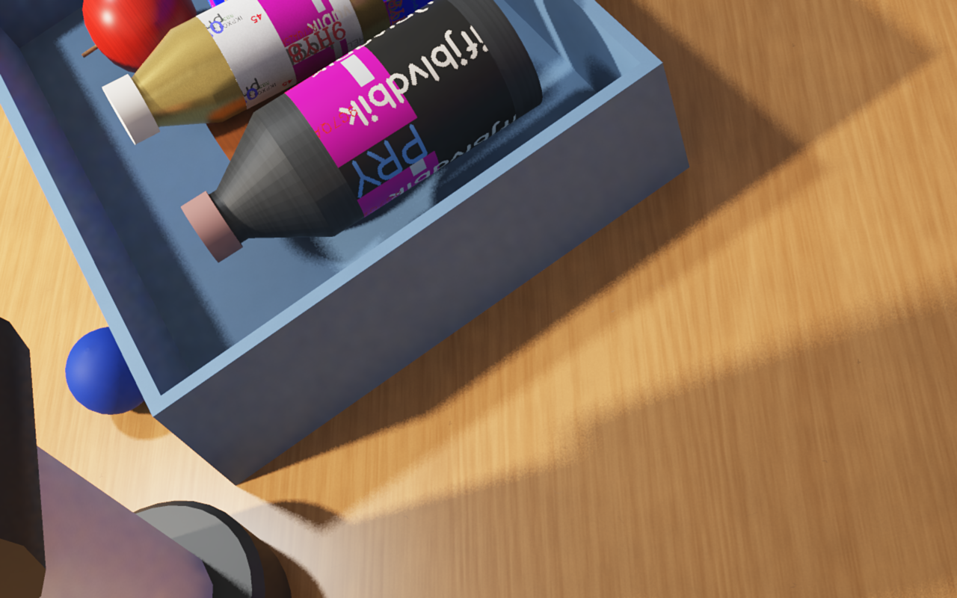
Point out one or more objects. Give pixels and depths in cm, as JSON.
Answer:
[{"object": "ball", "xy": [101, 374], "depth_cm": 57.2}]

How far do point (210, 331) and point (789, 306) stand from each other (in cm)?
28.2

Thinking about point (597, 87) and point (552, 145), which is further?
point (597, 87)

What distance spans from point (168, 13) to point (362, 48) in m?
0.191

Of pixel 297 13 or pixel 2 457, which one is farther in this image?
pixel 297 13

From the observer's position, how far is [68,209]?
1.914 feet

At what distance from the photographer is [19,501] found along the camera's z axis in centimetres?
36.4

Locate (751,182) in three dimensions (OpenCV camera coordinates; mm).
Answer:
(126, -54, 565)

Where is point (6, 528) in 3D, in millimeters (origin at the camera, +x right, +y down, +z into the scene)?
(-137, 66, 353)

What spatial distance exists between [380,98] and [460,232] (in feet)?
0.221

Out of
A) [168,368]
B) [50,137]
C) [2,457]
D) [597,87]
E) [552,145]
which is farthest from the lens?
[50,137]

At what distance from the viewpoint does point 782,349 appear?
517mm

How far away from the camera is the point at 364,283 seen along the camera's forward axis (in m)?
0.515

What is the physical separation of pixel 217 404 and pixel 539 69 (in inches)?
9.75

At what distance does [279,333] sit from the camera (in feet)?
1.670

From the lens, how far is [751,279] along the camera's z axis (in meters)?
0.539

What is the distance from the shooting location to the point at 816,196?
551 millimetres

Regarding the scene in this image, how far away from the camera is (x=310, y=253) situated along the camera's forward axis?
0.618m
